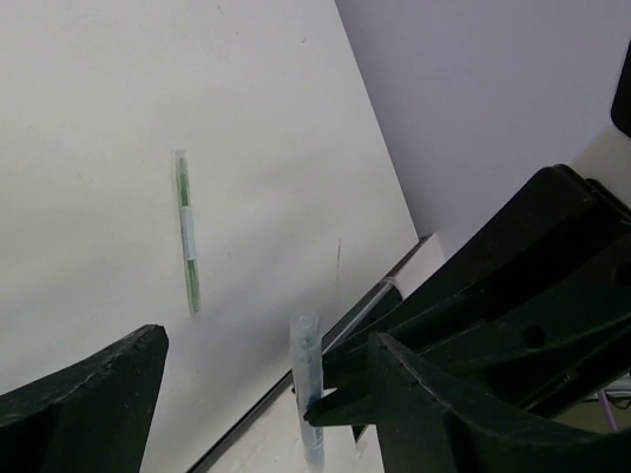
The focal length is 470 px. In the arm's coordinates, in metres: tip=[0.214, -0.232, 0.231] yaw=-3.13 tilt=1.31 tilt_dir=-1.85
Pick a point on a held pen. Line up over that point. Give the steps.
Held pen: pixel (308, 395)
Spot straight below the gripper: (16, 380)
Gap right in the picture ≈ 0.030 m
Gap up in the picture ≈ -0.016 m
Picture right, in the arm's axes = (cos(yaw), sin(yaw)) = (cos(-3.13), sin(-3.13)) = (-1.000, -0.012)
Picture up, in the arm's axes = (-sin(yaw), cos(yaw)) = (0.012, -1.000)
Move = gap right × picture right + gap up × picture up = 0.030 × (-1.000, -0.012) + (-0.016) × (0.012, -1.000) = (-0.030, 0.016) m
New position = tip + move = (0.214, -0.232) + (-0.030, 0.016) = (0.184, -0.216) m
Length of the move = √((-0.030)² + 0.016²) = 0.034 m
Lined up before the move (within 0.02 m)? 0.034 ≥ 0.02, so no
